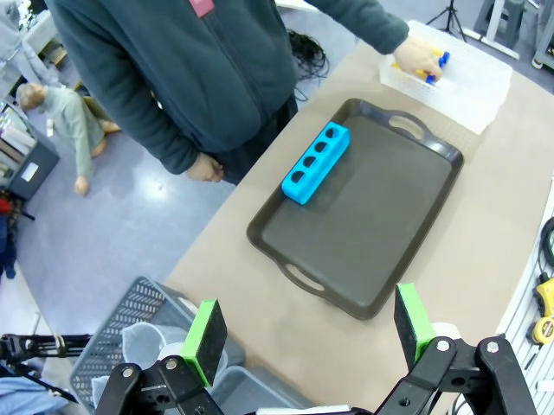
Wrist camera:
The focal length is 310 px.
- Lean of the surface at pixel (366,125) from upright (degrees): 89
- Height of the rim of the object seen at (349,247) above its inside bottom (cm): 2.2
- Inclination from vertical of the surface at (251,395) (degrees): 90
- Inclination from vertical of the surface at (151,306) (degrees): 2
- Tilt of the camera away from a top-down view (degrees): 25
